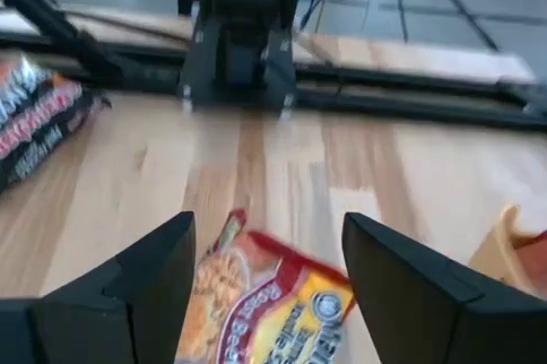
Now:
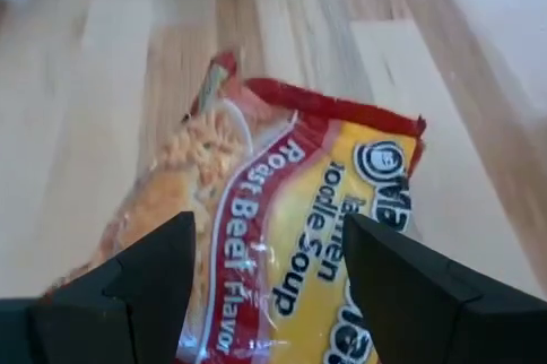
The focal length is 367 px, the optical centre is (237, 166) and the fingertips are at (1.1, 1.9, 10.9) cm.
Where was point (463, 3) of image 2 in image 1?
[411, 183]
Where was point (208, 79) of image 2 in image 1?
[227, 227]
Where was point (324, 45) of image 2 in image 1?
[309, 204]
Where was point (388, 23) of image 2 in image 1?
[355, 192]
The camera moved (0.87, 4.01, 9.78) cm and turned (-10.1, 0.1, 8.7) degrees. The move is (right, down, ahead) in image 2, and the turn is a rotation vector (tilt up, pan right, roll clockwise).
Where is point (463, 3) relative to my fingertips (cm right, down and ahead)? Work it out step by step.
Same point in image 1: (411, 183)
Lens distortion: small
Without the rotation = (411, 183) rotated by (10.1, -0.1, -8.7) degrees = (408, 91)
Parallax in y = 91 - 3 = 88 px
Pixels from centre = 91 - 166 = -75 px
Depth = (focal length * move down - pixels from centre * move ahead) / parallax = (367 * 4.01 - (-75) * 9.78) / 88 = (1471.67 - (-733.5)) / 88 = 2205.17 / 88 = 25.1 cm
Right of the camera: about 15.8 cm
Down from the camera: about -11.2 cm
From the fingertips = (right, down, depth) - fingertips = (15.8, -11.2, 25.1) - (1.1, 1.9, 10.9) = (14.7, -13.1, 14.2) cm
Between the fingers? no
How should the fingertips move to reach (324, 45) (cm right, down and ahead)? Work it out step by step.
Same point in image 1: (309, 204)
Lens distortion: small
Without the rotation = (309, 204) rotated by (10.1, -0.1, -8.7) degrees = (308, 128)
Parallax in y = 128 - 45 = 83 px
Pixels from centre = 128 - 166 = -38 px
Depth = (focal length * move down - pixels from centre * move ahead) / parallax = (367 * 4.01 - (-38) * 9.78) / 83 = (1471.67 - (-371.64)) / 83 = 1843.31 / 83 = 22.2 cm
Right of the camera = (x - centre x) * depth / focal length = (324 - 237) * 22.2 / 367 = 5.3 cm
Down from the camera = (y - centre y) * depth / focal length = (45 - 166) * 22.2 / 367 = -7.3 cm
From the fingertips = (right, down, depth) - fingertips = (5.3, -7.3, 22.2) - (1.1, 1.9, 10.9) = (4.2, -9.2, 11.3) cm
Between the fingers? no
